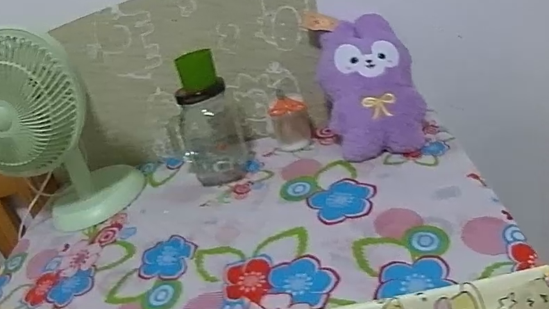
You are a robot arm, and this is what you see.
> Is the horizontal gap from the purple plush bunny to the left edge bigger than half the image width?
Yes
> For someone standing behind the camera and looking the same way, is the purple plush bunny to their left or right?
Right
